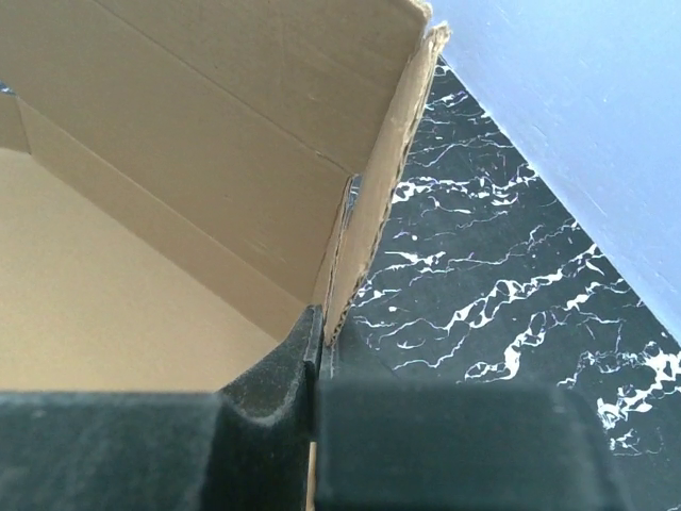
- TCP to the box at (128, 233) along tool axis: 16.9 centimetres
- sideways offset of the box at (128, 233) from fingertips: 16.5 centimetres left
